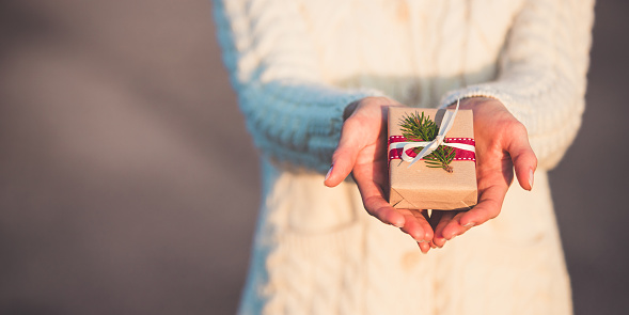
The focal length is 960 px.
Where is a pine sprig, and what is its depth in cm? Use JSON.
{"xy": [427, 134], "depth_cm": 86.9}
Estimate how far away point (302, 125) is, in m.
0.944
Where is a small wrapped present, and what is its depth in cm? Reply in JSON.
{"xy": [431, 159], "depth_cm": 86.6}
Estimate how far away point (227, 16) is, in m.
1.059
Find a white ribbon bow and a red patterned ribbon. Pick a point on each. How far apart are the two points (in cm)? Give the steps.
White ribbon bow: pixel (434, 142), depth ≈ 85.7 cm
Red patterned ribbon: pixel (447, 140), depth ≈ 86.1 cm
Offset across the image ≈ 1.3 cm
Depth offset = 86.1 − 85.7 = 0.4 cm
Total distance = √(offset across the image² + depth offset²) = √(1.3² + 0.4²) = 1.4 cm
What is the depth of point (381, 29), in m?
1.040
